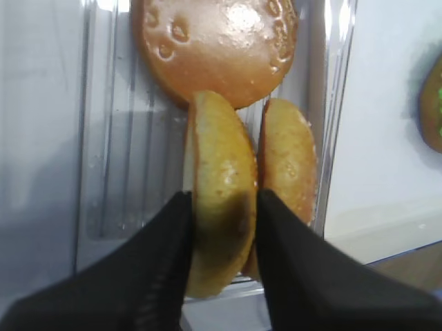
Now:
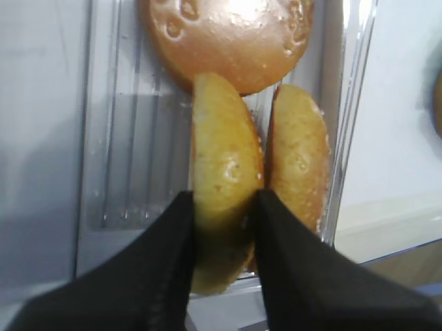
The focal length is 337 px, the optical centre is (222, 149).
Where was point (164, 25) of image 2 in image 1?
[156, 47]
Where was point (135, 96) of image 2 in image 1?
[131, 112]
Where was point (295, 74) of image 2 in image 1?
[282, 88]
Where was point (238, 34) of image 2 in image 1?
[226, 53]
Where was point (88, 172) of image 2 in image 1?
[87, 184]
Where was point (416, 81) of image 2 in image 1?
[401, 91]
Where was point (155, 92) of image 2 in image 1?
[149, 108]
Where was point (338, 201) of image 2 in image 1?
[329, 208]
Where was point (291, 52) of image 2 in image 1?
[276, 68]
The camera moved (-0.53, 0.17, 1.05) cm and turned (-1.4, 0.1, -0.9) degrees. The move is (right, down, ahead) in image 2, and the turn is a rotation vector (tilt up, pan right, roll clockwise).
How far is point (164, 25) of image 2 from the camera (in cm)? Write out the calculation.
Match in image 1: (156, 47)
Lens distortion: small
Without the rotation = (156, 47) rotated by (1.4, -0.1, 0.9) degrees = (157, 37)
Shift in y = 37 − 25 = 12 px
Pixels from centre = 37 − 149 = -112 px
Depth = (focal length × move down − pixels from centre × move ahead) / shift = (337 × 0.17 − (-112) × 1.05) / 12 = (57.29 − (-117.6)) / 12 = 174.89 / 12 = 14.6 cm
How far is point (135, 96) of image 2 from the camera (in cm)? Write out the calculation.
Match in image 1: (131, 112)
Lens distortion: small
Without the rotation = (131, 112) rotated by (1.4, -0.1, 0.9) degrees = (131, 102)
Shift in y = 102 − 96 = 6 px, too small to triangulate
Depth ≈ 17.8 cm
